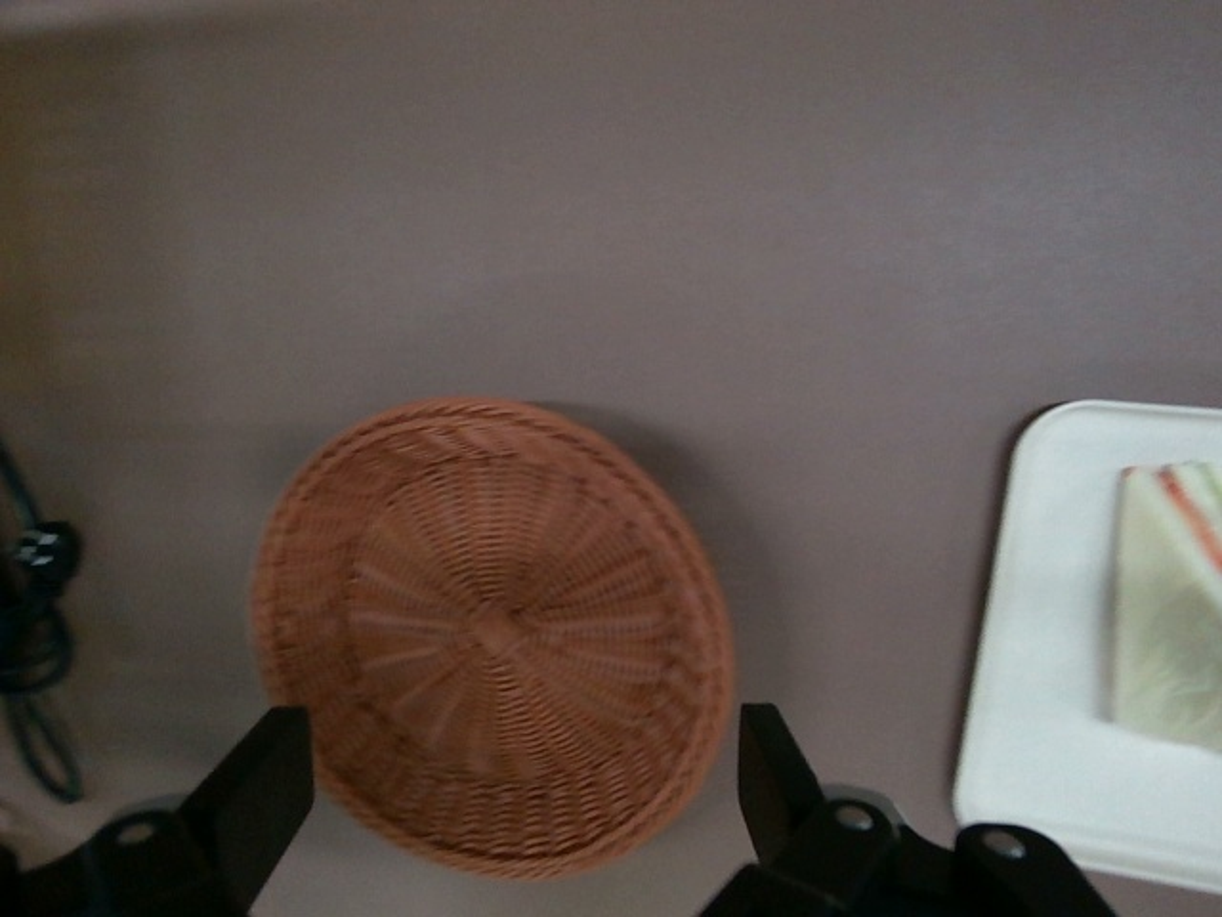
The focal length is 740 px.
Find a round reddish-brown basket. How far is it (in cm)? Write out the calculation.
Pixel: (489, 610)
Edges: (375, 418), (616, 854)
Size in the image = √((616 − 375)² + (854 − 418)²) = 498 px
Physical size ≈ 28.7 cm
Depth = focal length × physical size ÷ size in the image = 740 × 28.7 ÷ 498 = 42.6 cm
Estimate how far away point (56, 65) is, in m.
0.47
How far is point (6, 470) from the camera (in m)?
0.54
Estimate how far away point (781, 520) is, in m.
0.43
